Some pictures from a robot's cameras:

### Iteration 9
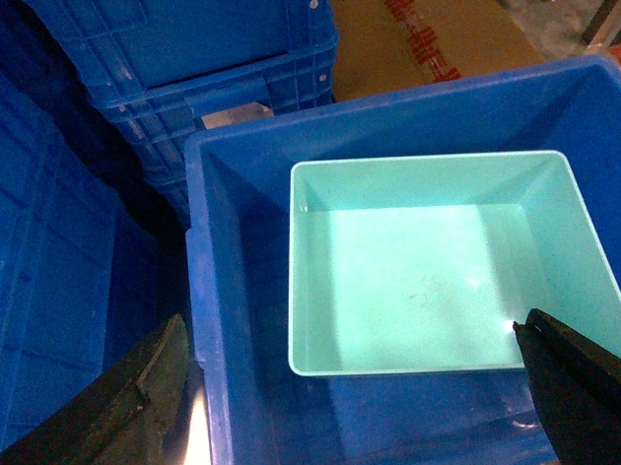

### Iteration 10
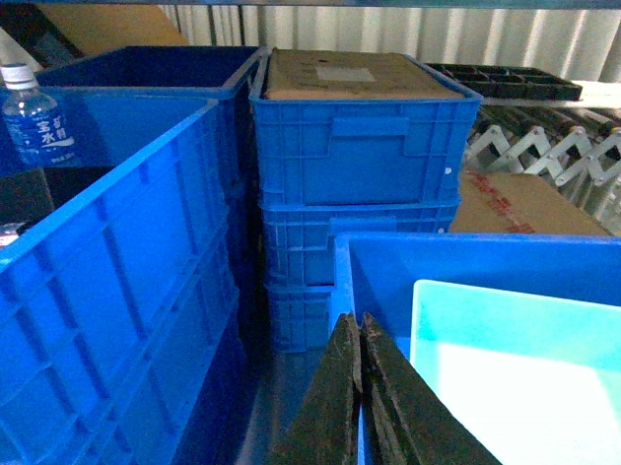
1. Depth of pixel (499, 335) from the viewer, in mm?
About 525 mm
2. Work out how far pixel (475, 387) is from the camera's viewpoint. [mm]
About 488 mm
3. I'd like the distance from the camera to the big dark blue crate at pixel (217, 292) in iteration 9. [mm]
About 335 mm
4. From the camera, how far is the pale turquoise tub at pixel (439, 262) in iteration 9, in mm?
About 507 mm
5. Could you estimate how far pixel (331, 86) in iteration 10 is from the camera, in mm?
About 627 mm
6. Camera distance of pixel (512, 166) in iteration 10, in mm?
About 1072 mm
